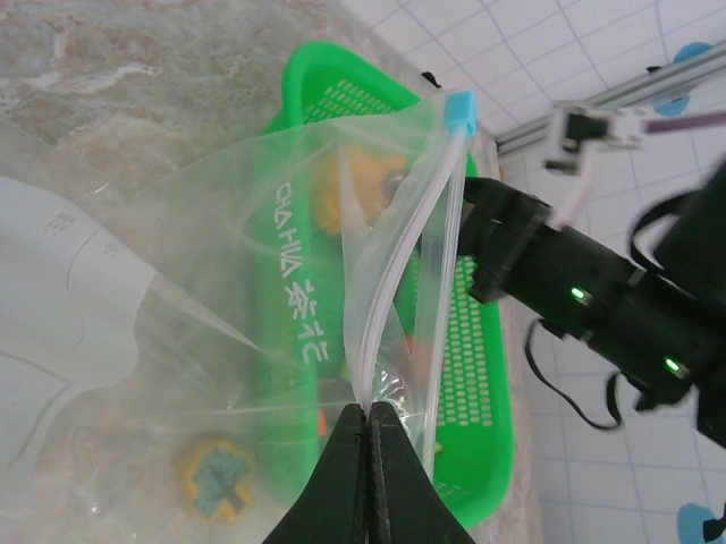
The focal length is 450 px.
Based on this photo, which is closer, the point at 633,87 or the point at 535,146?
the point at 633,87

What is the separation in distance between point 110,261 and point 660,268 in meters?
0.31

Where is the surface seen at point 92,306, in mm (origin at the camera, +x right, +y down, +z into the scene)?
(-159, 19, 261)

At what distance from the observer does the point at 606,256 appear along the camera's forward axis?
0.23 metres

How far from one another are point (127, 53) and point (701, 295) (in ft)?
1.26

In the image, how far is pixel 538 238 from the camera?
0.24 meters

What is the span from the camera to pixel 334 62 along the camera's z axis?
34.1cm

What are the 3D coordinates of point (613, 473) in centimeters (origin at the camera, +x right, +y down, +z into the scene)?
(38.1, 30.2, 66.7)

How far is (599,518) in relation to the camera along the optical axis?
67.0 centimetres

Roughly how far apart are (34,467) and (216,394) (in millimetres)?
105

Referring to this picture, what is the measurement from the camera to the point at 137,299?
27.8 centimetres

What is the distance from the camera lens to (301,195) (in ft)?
0.91

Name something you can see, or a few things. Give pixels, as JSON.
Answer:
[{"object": "clear thin plastic bag", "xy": [170, 283]}]

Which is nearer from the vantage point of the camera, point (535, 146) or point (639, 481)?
point (639, 481)

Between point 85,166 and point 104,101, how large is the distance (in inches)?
2.00

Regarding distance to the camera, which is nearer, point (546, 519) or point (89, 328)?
point (89, 328)

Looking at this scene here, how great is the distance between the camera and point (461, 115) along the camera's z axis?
0.478 feet

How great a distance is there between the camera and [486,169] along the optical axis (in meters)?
0.76
